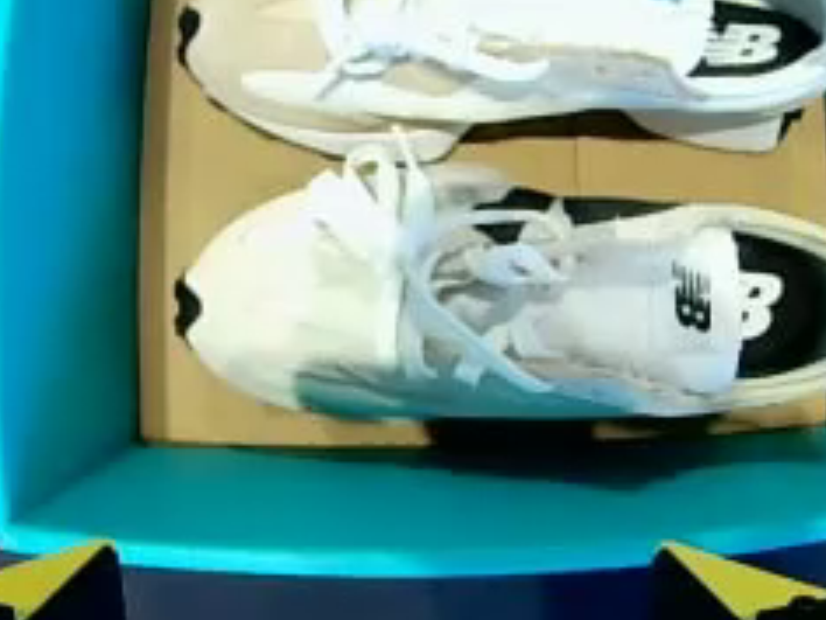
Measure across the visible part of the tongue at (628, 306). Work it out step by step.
Real size ~ 4.3 cm
Endpoints: (628, 243), (628, 373)
Size in pixels = 373 - 243 = 130 px
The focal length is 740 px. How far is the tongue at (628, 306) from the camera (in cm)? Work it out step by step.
Distance = focal length * real size / size in pixels = 740 * 4.3 / 130 = 24.5 cm
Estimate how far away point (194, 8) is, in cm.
27.3
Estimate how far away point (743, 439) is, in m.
0.324
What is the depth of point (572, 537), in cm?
21.3
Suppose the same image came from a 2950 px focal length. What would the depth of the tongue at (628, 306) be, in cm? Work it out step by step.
Distance = focal length * real size / size in pixels = 2950 * 4.3 / 130 = 97.6 cm
